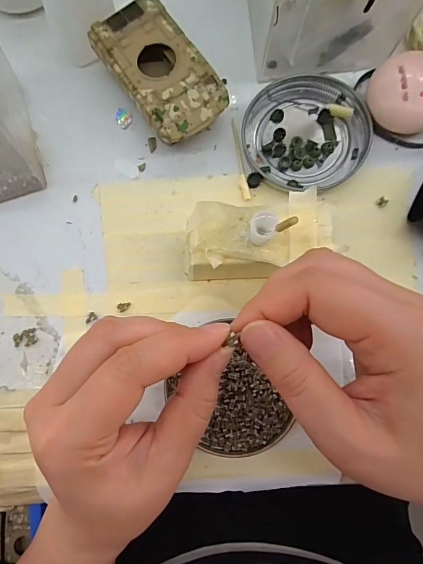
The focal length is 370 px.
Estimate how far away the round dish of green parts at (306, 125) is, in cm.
23.9
